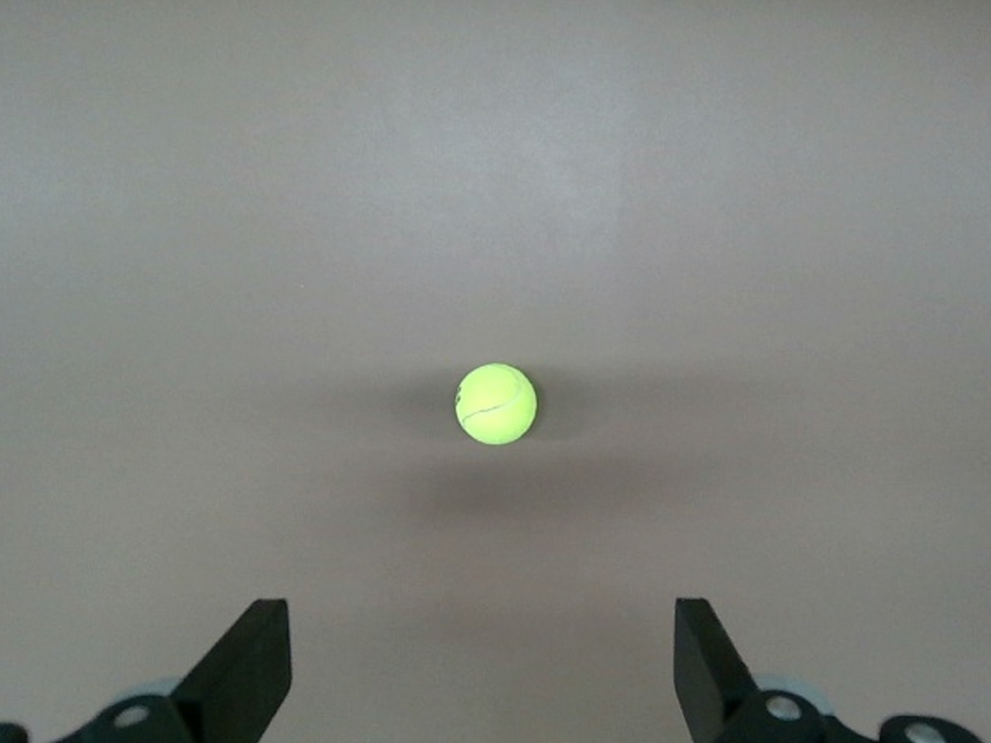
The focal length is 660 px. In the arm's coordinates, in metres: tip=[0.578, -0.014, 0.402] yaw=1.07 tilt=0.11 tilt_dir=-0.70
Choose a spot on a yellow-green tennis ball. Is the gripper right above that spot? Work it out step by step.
Yellow-green tennis ball: pixel (495, 395)
Going straight down, the gripper lands at: (523, 349)
Gap right in the picture ≈ -0.020 m
Gap up in the picture ≈ -0.026 m
Picture right, in the arm's axes = (cos(yaw), sin(yaw)) = (cos(1.07), sin(1.07)) = (0.480, 0.877)
Picture up, in the arm's axes = (-sin(yaw), cos(yaw)) = (-0.877, 0.480)
Move = gap right × picture right + gap up × picture up = -0.020 × (0.480, 0.877) + (-0.026) × (-0.877, 0.480) = (0.013, -0.030) m
Target = tip + move = (0.578, -0.014) + (0.013, -0.030) = (0.591, -0.044) m
Length of the move = √(0.013² + (-0.030)²) = 0.033 m
Lined up (within 0.02 m)? 0.033 ≥ 0.02, so no
